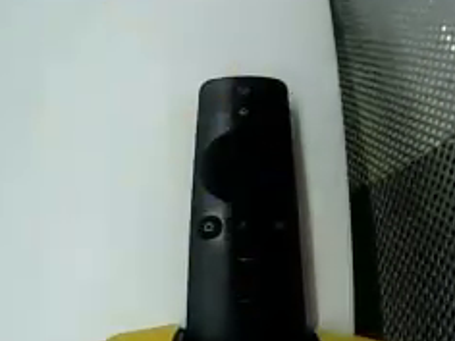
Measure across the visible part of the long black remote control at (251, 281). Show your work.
Real span ≈ 3.2 cm
Endpoints: (189, 281), (301, 281)
Span in the image = 301 - 189 = 112 px
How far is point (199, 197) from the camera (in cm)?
12.4
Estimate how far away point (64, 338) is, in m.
0.12
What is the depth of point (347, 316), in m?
0.12
